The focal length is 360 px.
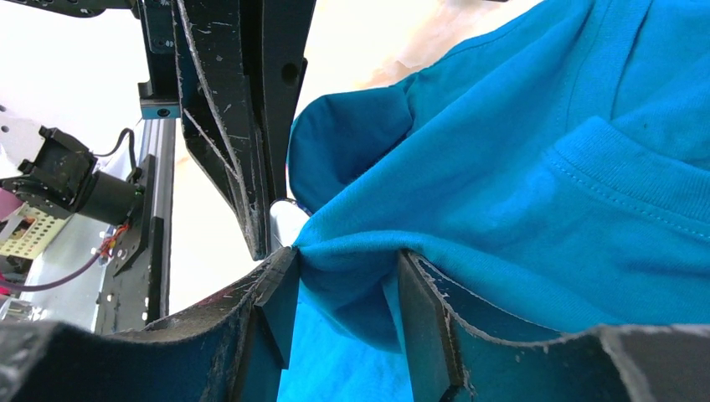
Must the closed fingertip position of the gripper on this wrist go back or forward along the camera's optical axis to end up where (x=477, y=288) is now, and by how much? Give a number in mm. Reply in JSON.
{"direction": "back", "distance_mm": 28}

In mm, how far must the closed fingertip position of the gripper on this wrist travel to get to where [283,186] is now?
42

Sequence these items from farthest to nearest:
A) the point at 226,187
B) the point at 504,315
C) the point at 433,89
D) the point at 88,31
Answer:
the point at 88,31 → the point at 433,89 → the point at 226,187 → the point at 504,315

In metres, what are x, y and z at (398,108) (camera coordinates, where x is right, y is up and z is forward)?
(0.025, 0.056, 0.214)

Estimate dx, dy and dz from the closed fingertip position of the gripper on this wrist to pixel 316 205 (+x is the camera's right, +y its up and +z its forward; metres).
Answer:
(-0.014, 0.019, 0.021)

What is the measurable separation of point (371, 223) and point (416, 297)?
41 mm

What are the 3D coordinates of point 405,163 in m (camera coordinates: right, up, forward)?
(0.019, 0.015, 0.140)

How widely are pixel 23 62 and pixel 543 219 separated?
83.3 cm

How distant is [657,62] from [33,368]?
0.661 ft

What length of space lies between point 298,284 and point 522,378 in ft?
0.344

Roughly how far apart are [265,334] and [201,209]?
1.085 feet

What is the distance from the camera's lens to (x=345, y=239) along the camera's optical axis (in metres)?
0.132

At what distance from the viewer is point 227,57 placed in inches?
5.45

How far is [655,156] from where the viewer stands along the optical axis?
4.67 inches

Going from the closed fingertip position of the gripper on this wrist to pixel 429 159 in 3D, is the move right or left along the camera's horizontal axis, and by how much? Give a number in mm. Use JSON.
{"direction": "right", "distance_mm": 34}

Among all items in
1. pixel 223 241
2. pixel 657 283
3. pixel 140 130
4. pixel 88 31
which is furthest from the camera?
pixel 140 130

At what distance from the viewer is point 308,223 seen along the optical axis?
5.36 inches

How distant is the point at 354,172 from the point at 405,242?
8.4cm

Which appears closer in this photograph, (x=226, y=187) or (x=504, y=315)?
(x=504, y=315)

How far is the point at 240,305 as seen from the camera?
8.4 centimetres

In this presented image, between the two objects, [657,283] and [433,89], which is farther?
[433,89]

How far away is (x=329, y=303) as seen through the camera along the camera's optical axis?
0.145m

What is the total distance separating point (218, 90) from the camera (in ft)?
0.466

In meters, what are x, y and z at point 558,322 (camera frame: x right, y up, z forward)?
(0.066, -0.039, 0.117)

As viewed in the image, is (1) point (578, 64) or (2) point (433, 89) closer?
(1) point (578, 64)

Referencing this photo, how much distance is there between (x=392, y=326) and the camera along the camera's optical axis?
0.155 m

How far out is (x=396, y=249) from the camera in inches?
5.13
